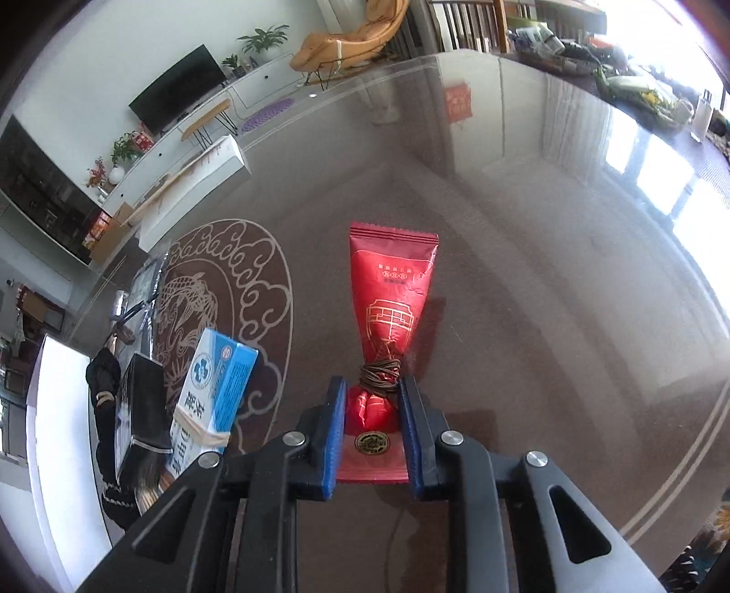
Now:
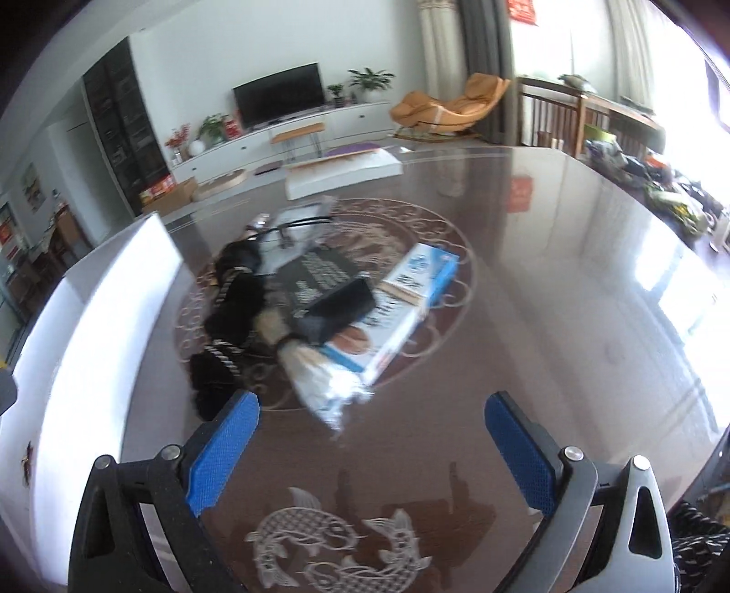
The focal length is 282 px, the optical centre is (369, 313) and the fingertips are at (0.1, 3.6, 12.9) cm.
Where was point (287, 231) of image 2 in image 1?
[125, 328]
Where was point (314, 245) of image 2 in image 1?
[148, 335]
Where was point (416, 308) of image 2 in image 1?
[201, 445]
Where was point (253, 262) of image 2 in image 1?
[110, 378]
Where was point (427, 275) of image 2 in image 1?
[208, 392]
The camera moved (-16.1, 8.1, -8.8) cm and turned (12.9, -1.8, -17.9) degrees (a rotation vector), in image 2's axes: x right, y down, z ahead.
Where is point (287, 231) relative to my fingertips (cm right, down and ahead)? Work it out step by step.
Match in image 1: (125, 328)
Lens distortion: too large to triangulate
Estimated depth ≈ 31.4 cm
Right of the camera ≈ -9.7 cm
Down from the camera ≈ -9.6 cm
Offset = (right, down, depth) − fingertips = (-9.7, -9.6, 31.4) − (0.1, 3.6, 12.9) = (-9.8, -13.2, 18.5) cm
Between the fingers? no
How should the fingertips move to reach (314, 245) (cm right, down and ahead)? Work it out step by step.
Match in image 1: (148, 335)
Lens distortion: too large to triangulate
Estimated depth ≈ 32.0 cm
Right of the camera ≈ -6.4 cm
Down from the camera ≈ -8.0 cm
Offset = (right, down, depth) − fingertips = (-6.4, -8.0, 32.0) − (0.1, 3.6, 12.9) = (-6.5, -11.6, 19.1) cm
Between the fingers? no
